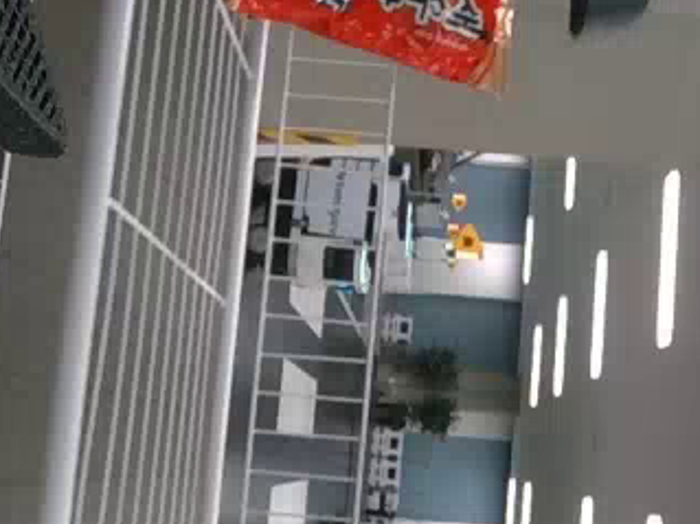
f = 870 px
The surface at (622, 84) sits 1.98 m from the camera.
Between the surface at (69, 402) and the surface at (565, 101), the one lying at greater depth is the surface at (565, 101).
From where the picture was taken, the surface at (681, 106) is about 2.04 m away.
